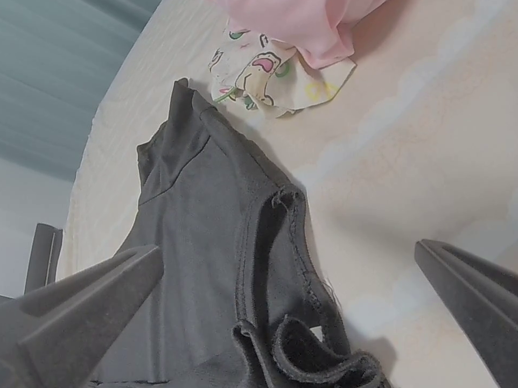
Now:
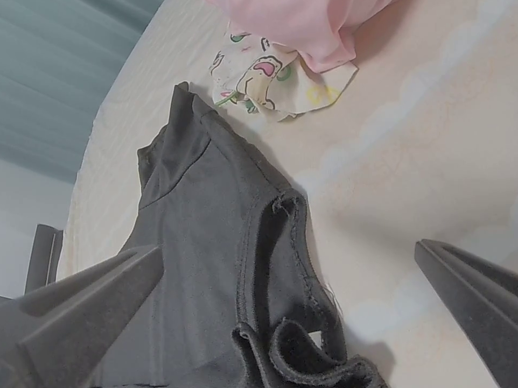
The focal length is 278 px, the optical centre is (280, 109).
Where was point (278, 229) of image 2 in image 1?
[277, 224]
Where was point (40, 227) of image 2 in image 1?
[39, 226]
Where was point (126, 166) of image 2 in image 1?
[125, 163]
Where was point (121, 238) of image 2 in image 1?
[121, 235]
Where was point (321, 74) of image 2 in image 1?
[319, 70]
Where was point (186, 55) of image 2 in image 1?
[185, 52]
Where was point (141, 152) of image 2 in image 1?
[141, 148]
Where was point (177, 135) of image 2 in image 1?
[177, 131]
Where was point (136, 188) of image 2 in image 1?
[136, 184]
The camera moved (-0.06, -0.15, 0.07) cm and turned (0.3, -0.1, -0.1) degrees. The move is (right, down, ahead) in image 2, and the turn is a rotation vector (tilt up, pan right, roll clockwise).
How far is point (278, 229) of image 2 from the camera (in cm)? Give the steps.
Match in image 1: (277, 224)
Lens distortion: too large to triangulate
Estimated depth ~ 15.0 cm
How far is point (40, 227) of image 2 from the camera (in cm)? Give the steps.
Match in image 1: (39, 226)
Lens distortion: too large to triangulate
Estimated depth ~ 170.1 cm
